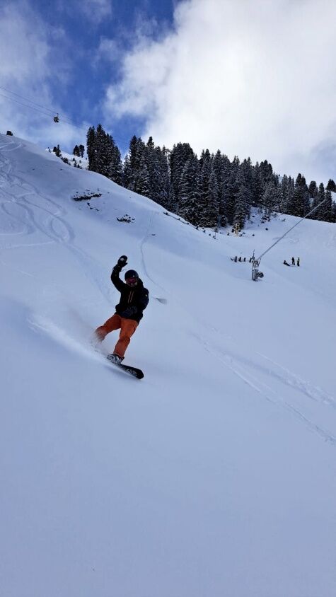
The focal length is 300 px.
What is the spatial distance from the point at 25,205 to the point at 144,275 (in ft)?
32.4

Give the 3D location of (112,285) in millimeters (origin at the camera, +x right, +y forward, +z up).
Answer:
(-1868, 9898, 437)

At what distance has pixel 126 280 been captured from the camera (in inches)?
208

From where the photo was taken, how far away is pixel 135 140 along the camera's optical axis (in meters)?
65.8

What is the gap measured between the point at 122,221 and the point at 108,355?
735 inches

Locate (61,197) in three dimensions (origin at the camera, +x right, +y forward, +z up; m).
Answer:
(-8.13, 22.55, 7.68)

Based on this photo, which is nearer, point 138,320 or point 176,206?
point 138,320

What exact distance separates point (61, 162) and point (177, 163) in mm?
48889

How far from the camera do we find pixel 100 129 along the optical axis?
65375 millimetres

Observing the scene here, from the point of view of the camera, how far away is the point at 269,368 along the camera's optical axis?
6.82m

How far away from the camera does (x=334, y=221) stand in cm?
6519

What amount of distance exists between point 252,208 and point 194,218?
23.1m

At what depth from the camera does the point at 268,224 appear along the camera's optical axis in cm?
5416

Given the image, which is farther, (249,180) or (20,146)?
(249,180)

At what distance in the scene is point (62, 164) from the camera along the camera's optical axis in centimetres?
2742

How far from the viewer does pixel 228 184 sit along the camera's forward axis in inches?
2387

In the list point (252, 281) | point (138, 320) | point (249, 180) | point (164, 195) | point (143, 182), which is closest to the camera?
point (138, 320)

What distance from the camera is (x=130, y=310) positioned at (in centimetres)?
515

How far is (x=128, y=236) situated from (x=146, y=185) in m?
29.1

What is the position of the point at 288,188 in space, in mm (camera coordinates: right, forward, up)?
(31966, 78250, 29069)

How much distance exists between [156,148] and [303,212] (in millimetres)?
38702

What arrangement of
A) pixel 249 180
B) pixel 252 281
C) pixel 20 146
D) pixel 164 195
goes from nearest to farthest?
pixel 252 281 → pixel 20 146 → pixel 164 195 → pixel 249 180

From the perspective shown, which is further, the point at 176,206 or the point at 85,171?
the point at 176,206
